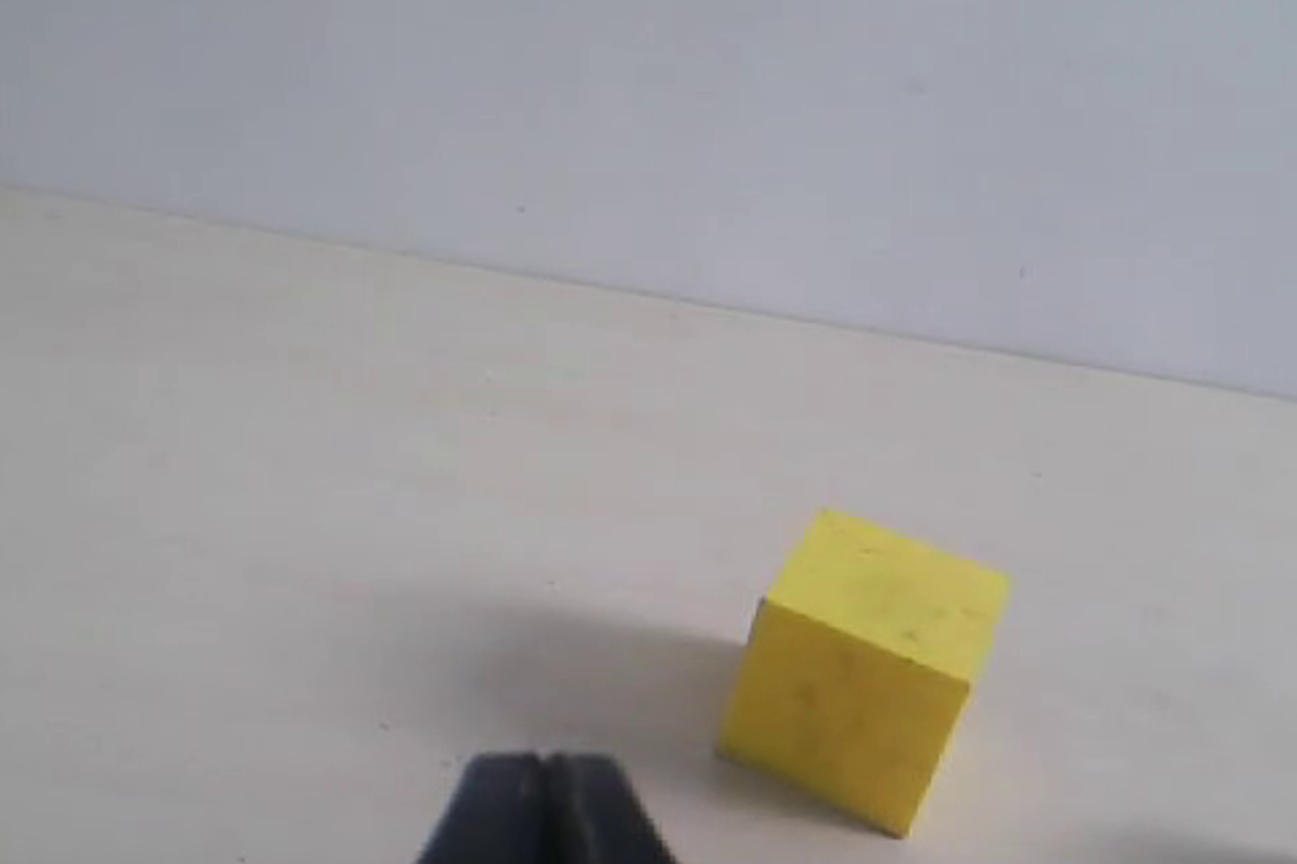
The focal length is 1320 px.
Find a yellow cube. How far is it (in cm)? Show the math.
Location: (873, 633)
Edge pixels: (804, 785), (912, 541)
Span in pixels = √((912 − 804)² + (785 − 541)²) = 267 px
Physical span ≈ 8.0 cm
Depth = focal length × physical span ÷ span in pixels = 1320 × 8.0 ÷ 267 = 39.6 cm
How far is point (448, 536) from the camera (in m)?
0.48
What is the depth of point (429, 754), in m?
0.38
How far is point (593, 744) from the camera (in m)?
0.40
